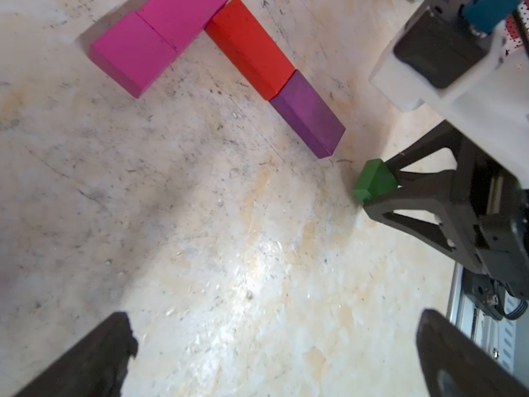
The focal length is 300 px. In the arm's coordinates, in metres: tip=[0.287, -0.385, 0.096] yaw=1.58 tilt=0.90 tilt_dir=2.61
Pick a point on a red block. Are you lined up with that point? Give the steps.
Red block: pixel (249, 48)
Where the gripper would land, going straight down: (190, 293)
Offset right in the image ≈ 0.024 m
Offset up in the image ≈ 0.139 m
Image right, in the arm's axes = (cos(yaw), sin(yaw)) = (cos(1.58), sin(1.58)) = (-0.009, 1.000)
Image up, in the arm's axes = (-sin(yaw), cos(yaw)) = (-1.000, -0.009)
Move = offset right × image right + offset up × image up = 0.024 × (-0.009, 1.000) + 0.139 × (-1.000, -0.009) = (-0.139, 0.023) m
Target = tip + move = (0.287, -0.385) + (-0.139, 0.023) = (0.148, -0.362) m
Length of the move = √((-0.139)² + 0.023²) = 0.141 m
Lined up (within 0.02 m)? 0.141 ≥ 0.02, so no
